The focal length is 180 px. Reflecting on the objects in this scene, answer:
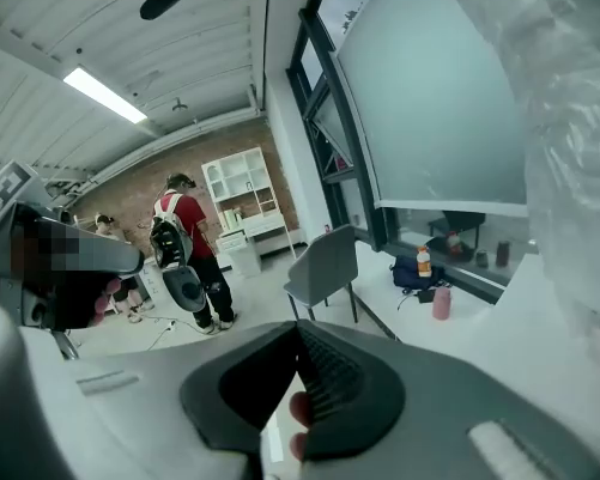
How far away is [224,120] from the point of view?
2.548 meters

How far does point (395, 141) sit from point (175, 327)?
2763mm

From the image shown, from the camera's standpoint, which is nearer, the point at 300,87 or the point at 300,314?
the point at 300,314

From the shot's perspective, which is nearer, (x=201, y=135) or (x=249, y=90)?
(x=249, y=90)

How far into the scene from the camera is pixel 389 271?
1158mm

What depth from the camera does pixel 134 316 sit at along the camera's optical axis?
2.131 metres

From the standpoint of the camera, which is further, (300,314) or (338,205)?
(338,205)

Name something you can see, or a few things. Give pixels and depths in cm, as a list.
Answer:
- bottle [424, 263]: 88.2 cm
- chair [327, 266]: 92.5 cm

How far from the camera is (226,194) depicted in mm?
2891

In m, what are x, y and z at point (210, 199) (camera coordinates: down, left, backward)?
(-0.739, 1.645, -3.044)

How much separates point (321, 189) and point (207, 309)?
1.914 m

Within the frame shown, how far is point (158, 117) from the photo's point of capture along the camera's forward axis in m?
2.090

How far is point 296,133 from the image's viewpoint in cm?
204.8

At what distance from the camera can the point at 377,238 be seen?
4.686 ft

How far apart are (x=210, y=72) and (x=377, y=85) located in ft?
7.408

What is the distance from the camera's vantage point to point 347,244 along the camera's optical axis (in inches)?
37.50

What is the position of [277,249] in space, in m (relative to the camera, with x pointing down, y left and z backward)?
(0.189, 0.444, -3.504)

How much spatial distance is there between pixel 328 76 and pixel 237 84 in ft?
6.481
